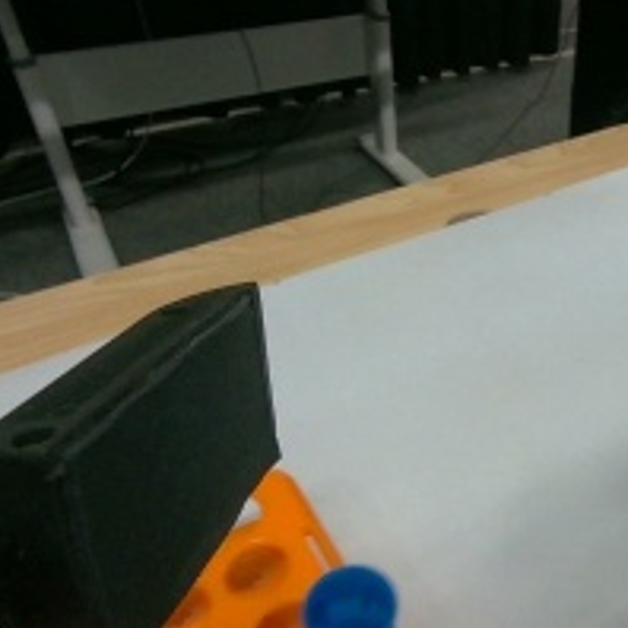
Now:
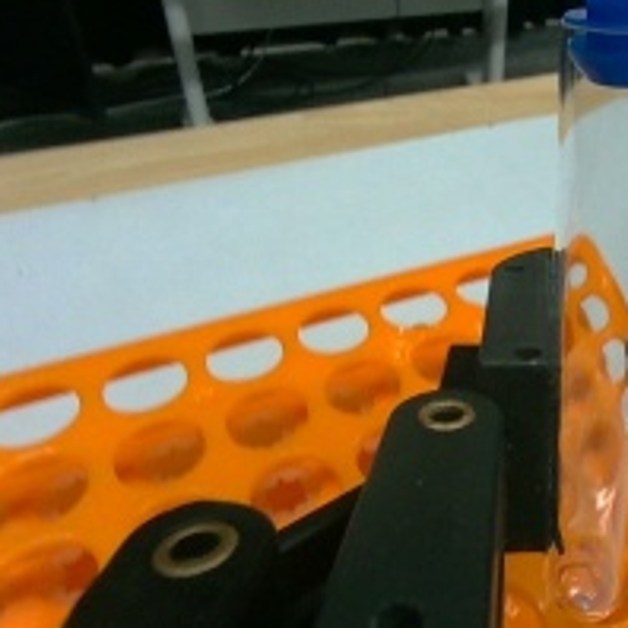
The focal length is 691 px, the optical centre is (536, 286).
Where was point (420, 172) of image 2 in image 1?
hidden
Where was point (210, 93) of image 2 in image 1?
[93, 182]
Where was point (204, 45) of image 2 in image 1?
[81, 133]
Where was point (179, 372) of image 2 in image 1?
out of view
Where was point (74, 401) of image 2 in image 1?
out of view
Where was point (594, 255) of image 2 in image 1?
moved
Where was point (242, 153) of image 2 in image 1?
[20, 339]
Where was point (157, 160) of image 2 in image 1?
out of view
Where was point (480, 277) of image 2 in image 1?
hidden
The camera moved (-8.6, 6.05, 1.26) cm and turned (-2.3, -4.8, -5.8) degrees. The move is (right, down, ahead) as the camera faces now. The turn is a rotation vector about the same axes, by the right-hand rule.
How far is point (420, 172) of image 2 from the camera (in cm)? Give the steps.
In image 1: hidden, so can't triangulate
Estimated depth ≈ 34.6 cm
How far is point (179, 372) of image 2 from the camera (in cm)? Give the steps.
In image 1: out of view, so can't triangulate
Estimated depth ≈ 17.2 cm
